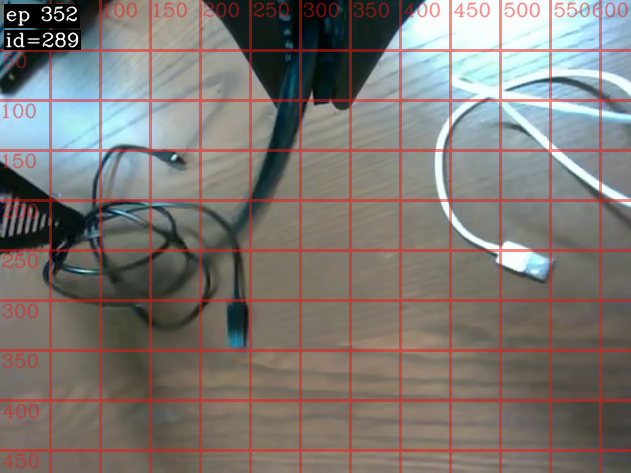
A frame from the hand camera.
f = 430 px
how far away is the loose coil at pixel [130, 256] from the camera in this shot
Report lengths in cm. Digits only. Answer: 44.3
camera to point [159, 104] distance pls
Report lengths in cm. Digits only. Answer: 40.1
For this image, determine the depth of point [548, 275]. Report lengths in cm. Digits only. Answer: 24.0
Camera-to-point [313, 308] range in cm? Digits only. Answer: 32.7
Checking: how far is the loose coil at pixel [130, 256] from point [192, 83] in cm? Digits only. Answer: 19.0
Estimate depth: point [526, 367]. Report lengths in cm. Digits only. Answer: 25.0
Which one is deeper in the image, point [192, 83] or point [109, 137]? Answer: point [109, 137]
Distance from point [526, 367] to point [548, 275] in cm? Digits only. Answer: 5.6
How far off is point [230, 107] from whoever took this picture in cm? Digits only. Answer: 35.5
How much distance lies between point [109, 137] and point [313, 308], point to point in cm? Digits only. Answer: 29.3
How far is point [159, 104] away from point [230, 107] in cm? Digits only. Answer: 9.1
